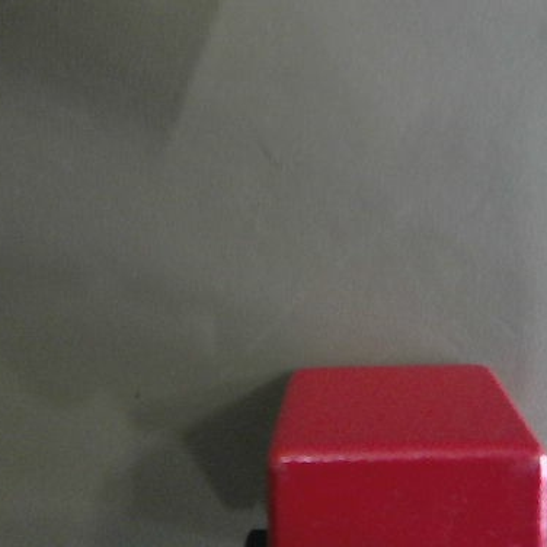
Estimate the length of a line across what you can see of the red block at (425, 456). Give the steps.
Real size ~ 4.9 cm
Opposite edges: (271, 456), (546, 456)
Apparent size = 546 - 271 = 275 px
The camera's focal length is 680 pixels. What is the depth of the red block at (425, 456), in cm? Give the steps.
Depth = focal length * real size / apparent size = 680 * 4.9 / 275 = 12.1 cm
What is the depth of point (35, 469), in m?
0.17
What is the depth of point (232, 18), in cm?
16.1
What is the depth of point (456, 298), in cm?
16.6
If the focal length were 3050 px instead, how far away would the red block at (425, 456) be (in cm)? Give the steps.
Depth = focal length * real size / apparent size = 3050 * 4.9 / 275 = 54.3 cm
